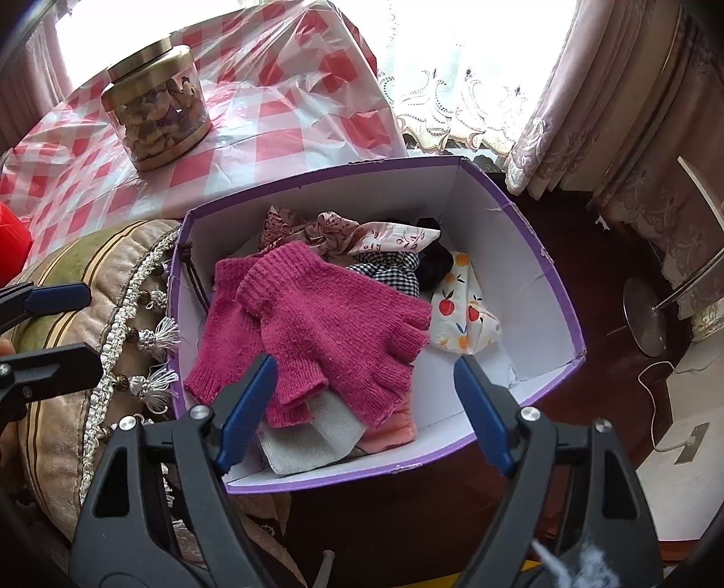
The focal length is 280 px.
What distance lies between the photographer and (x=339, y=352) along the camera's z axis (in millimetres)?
191

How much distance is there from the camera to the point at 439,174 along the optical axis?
28.6 cm

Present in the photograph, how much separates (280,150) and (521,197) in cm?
120.4

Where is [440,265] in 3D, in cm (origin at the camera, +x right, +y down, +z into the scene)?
(8.0, -1.7, 29.3)

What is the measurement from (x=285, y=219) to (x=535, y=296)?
0.26m

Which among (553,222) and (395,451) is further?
(553,222)

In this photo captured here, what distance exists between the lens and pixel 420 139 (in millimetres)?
966

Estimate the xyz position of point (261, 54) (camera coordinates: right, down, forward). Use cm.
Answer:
(-18.8, -40.5, 34.8)

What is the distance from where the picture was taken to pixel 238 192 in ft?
0.76

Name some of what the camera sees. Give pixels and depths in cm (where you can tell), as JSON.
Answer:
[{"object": "cushion", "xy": [113, 282]}, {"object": "floor stand", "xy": [647, 317]}, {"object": "gold lid", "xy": [151, 74]}, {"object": "red-checked tablecloth", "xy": [280, 113], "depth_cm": 31.9}, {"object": "purple-edged white box", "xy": [534, 281], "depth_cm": 23.2}]

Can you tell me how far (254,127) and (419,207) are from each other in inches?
9.40

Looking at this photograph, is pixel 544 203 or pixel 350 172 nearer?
pixel 350 172

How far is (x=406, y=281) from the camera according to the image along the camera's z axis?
231mm

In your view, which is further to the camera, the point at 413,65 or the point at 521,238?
the point at 413,65

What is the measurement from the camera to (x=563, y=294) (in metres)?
0.20

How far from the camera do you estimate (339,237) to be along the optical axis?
0.878 feet

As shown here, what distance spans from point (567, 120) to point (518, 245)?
0.87 meters

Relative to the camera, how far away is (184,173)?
0.26 meters
